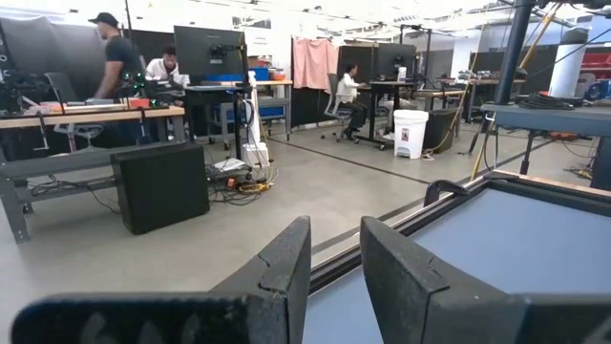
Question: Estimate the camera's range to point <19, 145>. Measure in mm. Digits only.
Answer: 2192

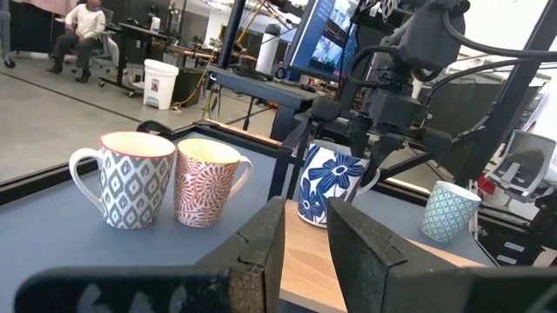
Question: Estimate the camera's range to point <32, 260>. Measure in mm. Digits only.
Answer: 271

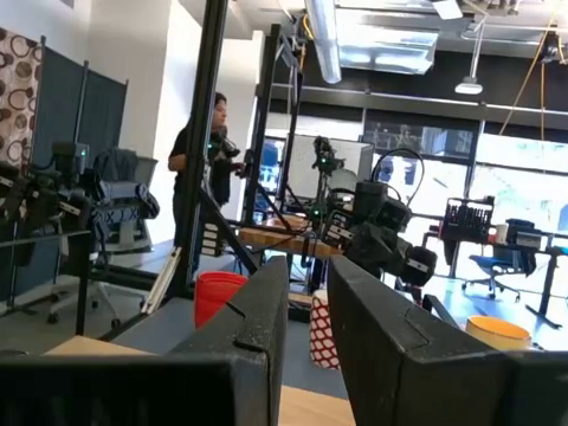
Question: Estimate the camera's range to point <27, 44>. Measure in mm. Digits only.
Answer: 2082

